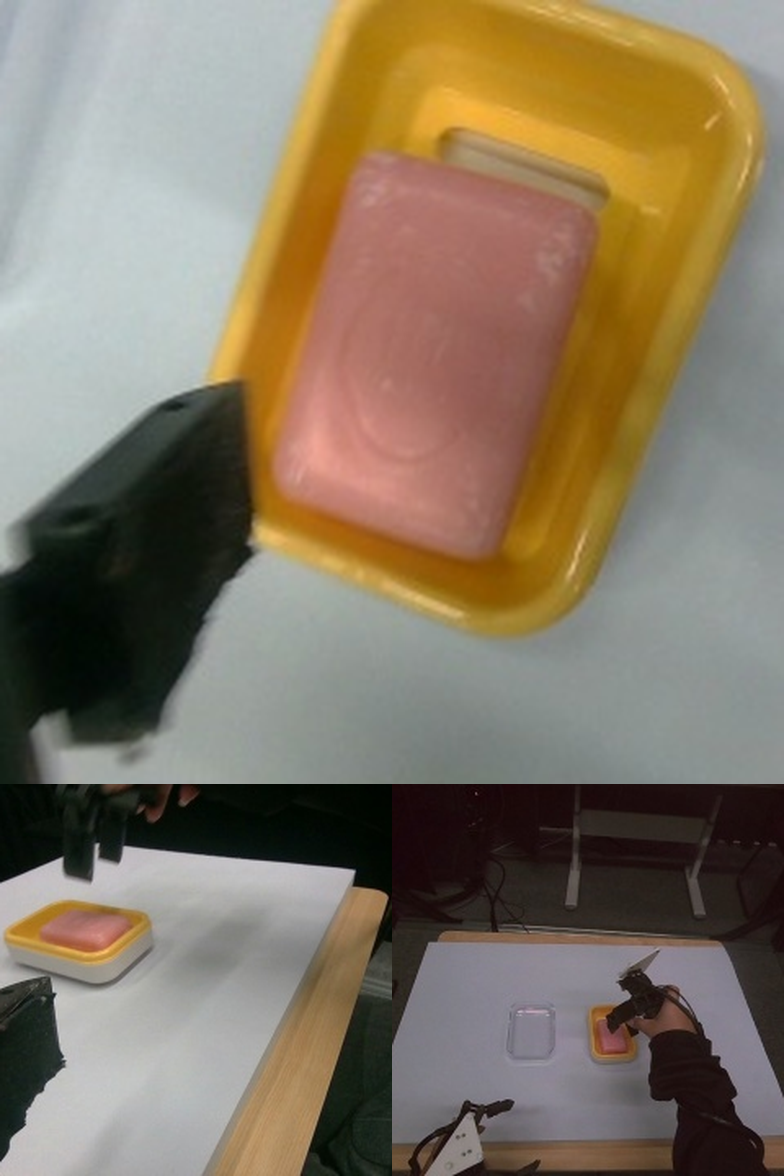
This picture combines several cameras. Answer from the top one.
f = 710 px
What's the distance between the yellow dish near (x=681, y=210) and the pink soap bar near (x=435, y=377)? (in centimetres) It's about 6.4 centimetres.
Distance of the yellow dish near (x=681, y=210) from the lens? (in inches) Its depth is about 6.0 inches.
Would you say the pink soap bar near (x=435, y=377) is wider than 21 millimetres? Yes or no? Yes.
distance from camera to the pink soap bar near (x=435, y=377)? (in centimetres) 14.2 centimetres or so.
